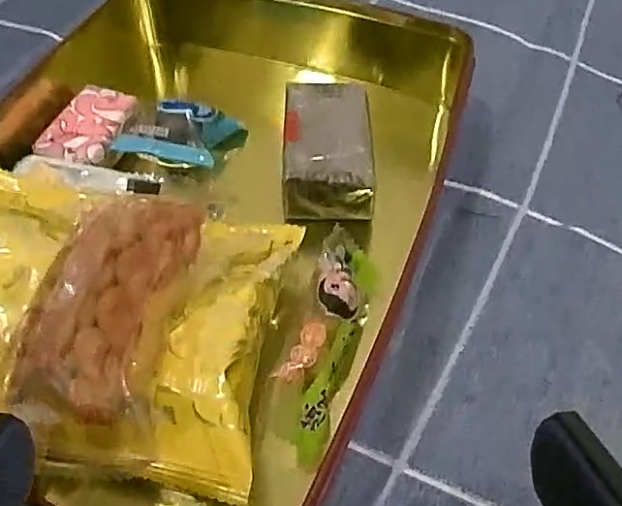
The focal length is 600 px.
Question: The surface at (41, 86) is how far from the camera?
Answer: around 241 mm

Question: What's the distance from my viewpoint to the surface at (203, 318)?
Answer: around 177 mm

Question: the depth at the surface at (482, 300)?
Answer: around 225 mm

Question: From where this photo was taken, how far away is the surface at (169, 439)?
Answer: around 157 mm

